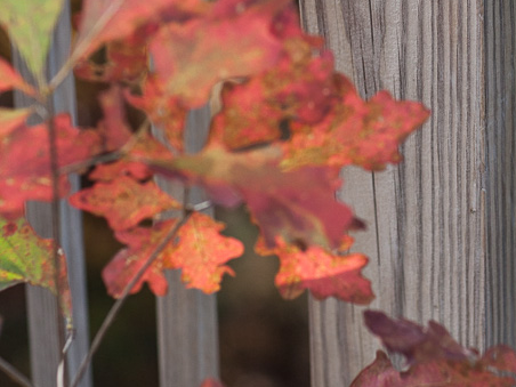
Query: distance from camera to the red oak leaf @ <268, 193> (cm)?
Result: 54.5 cm
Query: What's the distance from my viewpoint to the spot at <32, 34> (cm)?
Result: 55.8 cm
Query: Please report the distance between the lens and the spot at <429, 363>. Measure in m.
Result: 0.637 m
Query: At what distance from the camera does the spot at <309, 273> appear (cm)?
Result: 66.5 cm
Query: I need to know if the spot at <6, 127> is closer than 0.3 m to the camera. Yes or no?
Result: No
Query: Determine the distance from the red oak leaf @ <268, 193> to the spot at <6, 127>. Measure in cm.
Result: 8.8 cm
